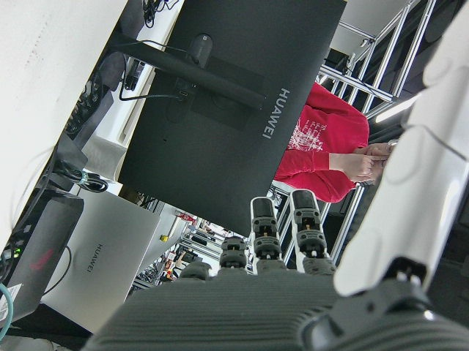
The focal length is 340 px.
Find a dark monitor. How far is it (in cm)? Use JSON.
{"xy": [206, 151], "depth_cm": 69.9}
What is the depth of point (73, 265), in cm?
81.1
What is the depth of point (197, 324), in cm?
8.2
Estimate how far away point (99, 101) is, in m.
0.68
